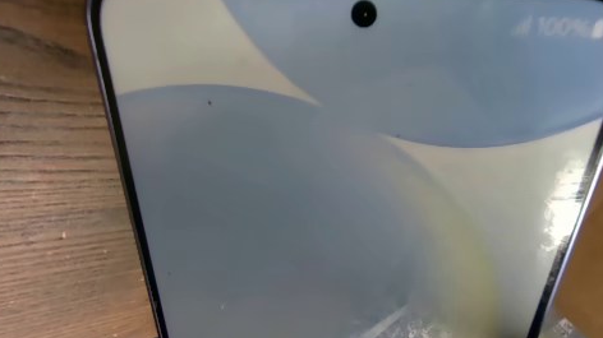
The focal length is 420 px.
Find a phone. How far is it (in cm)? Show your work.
Position in the image: (363, 125)
Edge pixels: (130, 213), (581, 213)
Span in pixels = 581 − 130 = 451 px
Physical span ≈ 7.6 cm
Depth = focal length × physical span ÷ span in pixels = 420 × 7.6 ÷ 451 = 7.1 cm
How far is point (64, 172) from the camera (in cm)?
14.4
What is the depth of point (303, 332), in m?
0.08
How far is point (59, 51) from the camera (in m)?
0.12
